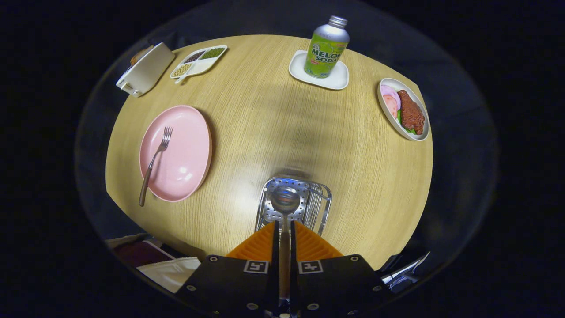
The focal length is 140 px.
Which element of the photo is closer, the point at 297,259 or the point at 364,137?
the point at 297,259

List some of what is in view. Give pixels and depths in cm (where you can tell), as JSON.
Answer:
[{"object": "fork", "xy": [164, 142], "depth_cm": 22.6}, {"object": "white divided dish", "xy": [199, 62]}, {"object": "small white tray", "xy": [319, 77], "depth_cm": 24.9}, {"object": "wire holder", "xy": [304, 213]}, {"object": "wooden table", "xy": [273, 115], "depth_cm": 25.0}, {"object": "pink plate", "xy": [187, 155], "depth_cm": 23.2}]

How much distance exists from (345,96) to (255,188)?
280 mm

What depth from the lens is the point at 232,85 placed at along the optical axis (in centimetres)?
24.9

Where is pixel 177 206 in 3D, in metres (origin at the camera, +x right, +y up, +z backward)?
(-0.228, -0.101, -0.229)

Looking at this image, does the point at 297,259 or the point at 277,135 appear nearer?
the point at 297,259

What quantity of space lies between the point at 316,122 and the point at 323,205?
0.173 m

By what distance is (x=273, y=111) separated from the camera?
250mm

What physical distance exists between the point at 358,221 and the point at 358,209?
3.3cm

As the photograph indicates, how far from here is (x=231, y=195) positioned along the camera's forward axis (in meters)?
0.240

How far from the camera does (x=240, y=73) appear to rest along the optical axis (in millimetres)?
251

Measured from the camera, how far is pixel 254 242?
97 mm

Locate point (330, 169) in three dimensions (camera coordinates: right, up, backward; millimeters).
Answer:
(80, -10, -250)

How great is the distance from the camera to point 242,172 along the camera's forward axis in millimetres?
243

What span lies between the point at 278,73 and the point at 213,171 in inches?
10.51

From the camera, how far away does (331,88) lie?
24.9cm

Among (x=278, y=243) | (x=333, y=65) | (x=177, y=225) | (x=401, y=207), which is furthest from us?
(x=401, y=207)

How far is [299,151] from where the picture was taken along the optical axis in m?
0.249
